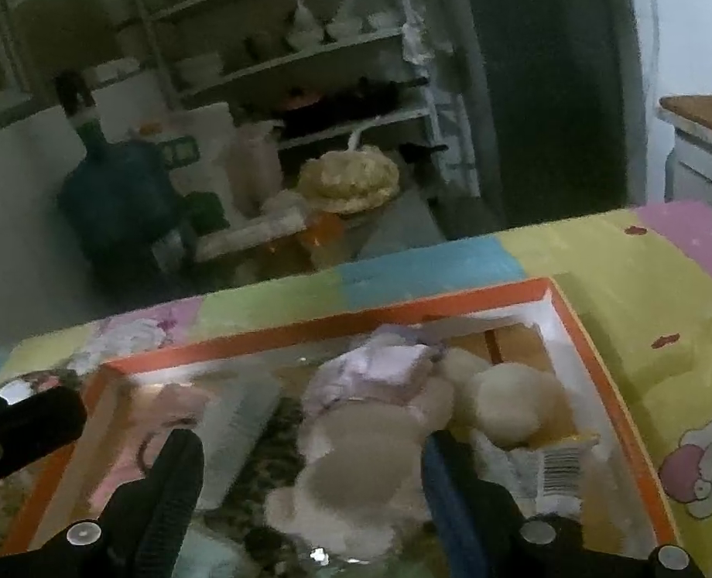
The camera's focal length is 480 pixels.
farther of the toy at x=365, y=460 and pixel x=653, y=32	Pixel x=653, y=32
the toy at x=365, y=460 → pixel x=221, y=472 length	7.6 cm
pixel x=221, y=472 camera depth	18.7 cm
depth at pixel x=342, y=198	118.9 cm
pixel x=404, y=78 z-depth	194.9 cm
